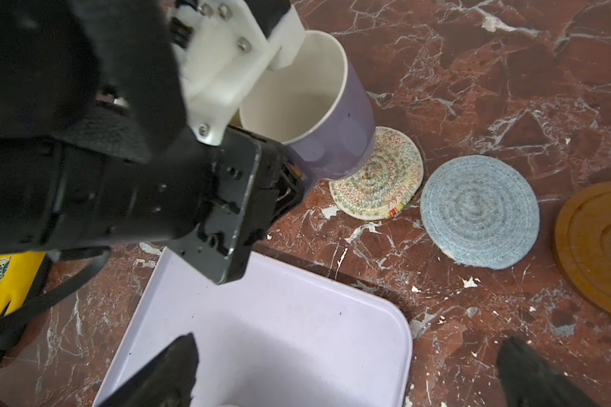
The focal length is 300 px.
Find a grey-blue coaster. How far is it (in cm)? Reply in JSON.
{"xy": [479, 203], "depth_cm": 29.9}
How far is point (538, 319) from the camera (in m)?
0.259
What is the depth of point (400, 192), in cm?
32.5
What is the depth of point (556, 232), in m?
0.269
